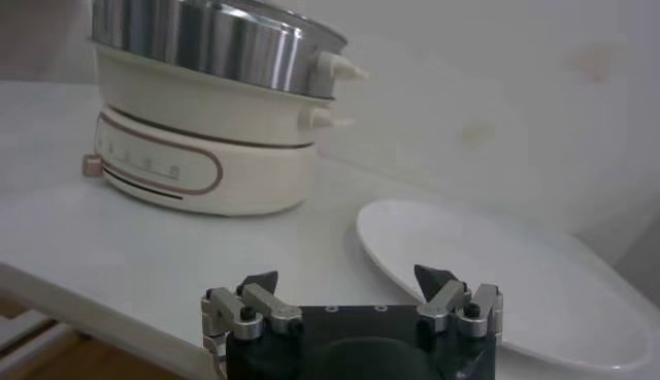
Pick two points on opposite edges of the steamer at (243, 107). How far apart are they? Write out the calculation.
Actual size ≈ 24.3 cm
Endpoints: (102, 101), (328, 112)
Size in pixels = √((328 − 102)² + (112 − 101)²) = 226 px
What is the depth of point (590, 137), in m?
0.65
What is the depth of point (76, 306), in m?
0.23
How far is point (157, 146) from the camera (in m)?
0.34
